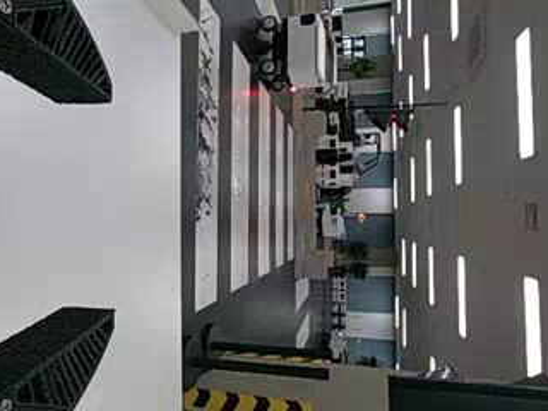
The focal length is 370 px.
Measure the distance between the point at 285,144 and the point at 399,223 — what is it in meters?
8.617

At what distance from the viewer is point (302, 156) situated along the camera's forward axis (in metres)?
7.270

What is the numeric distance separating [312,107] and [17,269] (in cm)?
694.2

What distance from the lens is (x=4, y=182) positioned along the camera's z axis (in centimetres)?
31.3

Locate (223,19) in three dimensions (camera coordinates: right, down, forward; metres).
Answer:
(-0.429, -1.566, 3.093)

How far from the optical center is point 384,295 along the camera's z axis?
13.772 m

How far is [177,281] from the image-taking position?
0.628m

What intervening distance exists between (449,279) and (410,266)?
4.555 m

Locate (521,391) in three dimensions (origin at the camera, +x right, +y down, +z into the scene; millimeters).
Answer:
(895, 675, 1397)

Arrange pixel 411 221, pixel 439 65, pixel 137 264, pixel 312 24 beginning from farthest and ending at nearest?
1. pixel 411 221
2. pixel 439 65
3. pixel 312 24
4. pixel 137 264

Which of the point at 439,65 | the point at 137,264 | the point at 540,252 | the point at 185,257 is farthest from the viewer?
the point at 439,65

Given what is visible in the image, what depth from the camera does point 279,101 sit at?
539.9 centimetres

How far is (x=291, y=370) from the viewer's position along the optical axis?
2184 millimetres

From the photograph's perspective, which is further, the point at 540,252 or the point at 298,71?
the point at 298,71

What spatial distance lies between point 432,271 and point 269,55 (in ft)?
19.224

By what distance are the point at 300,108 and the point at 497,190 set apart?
3453mm

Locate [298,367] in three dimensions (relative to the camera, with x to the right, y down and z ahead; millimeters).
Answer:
(142, 951, 2192)

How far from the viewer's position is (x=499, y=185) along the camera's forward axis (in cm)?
451.3

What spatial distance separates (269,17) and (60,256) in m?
4.495

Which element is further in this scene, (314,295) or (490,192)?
(314,295)

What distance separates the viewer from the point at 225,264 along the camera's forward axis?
3.081 meters

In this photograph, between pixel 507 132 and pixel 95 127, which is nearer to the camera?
pixel 95 127

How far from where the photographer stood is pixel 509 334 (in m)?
4.195
